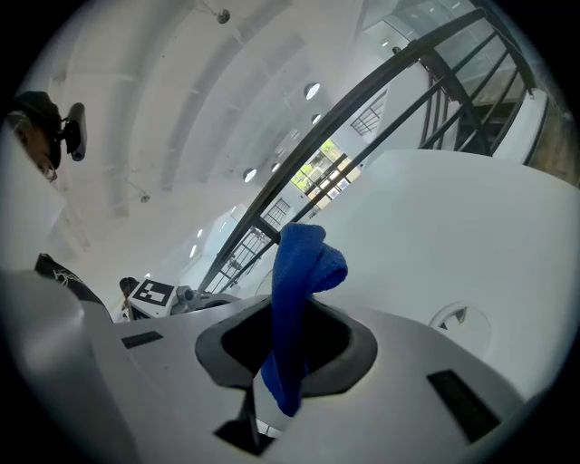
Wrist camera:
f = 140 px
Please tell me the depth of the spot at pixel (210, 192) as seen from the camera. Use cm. Somewhere near 472 cm.
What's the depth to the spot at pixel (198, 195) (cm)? Looks like 427 cm.
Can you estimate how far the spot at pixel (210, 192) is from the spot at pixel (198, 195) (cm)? It's about 53 cm.
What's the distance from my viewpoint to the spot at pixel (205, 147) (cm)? Somewhere near 344 cm.
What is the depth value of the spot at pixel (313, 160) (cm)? Close to 704 cm.
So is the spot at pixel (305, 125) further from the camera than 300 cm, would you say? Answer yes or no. Yes
